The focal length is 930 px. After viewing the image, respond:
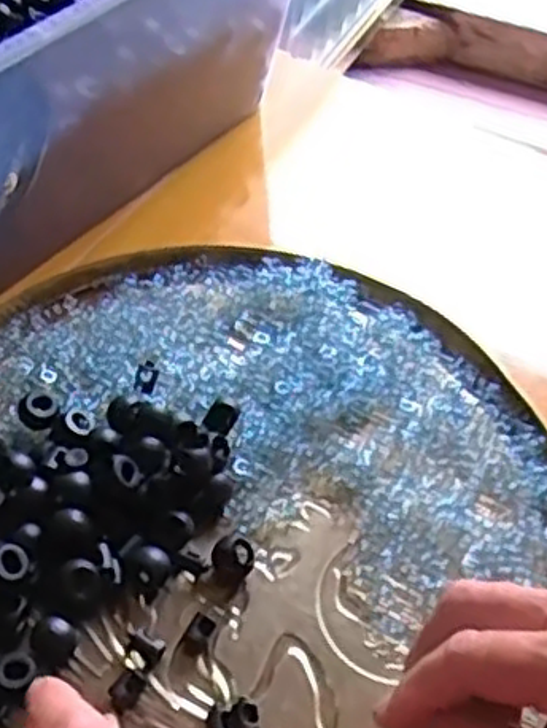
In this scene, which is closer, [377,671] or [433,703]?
[433,703]

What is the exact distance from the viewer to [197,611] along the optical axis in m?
0.367

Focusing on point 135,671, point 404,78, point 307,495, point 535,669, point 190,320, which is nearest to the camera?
point 535,669

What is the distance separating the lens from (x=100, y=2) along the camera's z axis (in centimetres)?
39.7

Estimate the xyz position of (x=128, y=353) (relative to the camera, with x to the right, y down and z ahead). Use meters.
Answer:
(-0.069, -0.005, 0.436)

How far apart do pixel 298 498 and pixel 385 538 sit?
0.041 meters

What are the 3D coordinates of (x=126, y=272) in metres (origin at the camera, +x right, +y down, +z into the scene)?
(-0.076, -0.047, 0.480)

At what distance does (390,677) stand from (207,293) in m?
0.207

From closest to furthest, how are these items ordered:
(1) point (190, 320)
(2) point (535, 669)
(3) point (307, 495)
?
(2) point (535, 669), (3) point (307, 495), (1) point (190, 320)

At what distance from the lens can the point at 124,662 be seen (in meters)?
0.352

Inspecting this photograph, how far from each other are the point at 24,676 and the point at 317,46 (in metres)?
1.188

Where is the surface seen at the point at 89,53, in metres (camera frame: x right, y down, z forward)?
(-0.088, -0.149, 0.445)

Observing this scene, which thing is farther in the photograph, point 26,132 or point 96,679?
point 26,132

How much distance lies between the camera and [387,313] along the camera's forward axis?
470mm

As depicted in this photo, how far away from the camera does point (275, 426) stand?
0.417 m

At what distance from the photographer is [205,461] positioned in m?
0.386

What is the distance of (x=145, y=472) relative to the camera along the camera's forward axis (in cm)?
38.1

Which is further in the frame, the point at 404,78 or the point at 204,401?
the point at 404,78

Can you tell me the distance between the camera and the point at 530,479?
1.375 feet

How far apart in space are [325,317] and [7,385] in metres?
0.156

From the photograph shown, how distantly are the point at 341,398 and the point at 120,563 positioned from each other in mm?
129

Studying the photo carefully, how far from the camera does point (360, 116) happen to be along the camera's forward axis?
158.8 centimetres

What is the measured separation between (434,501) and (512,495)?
1.42 inches
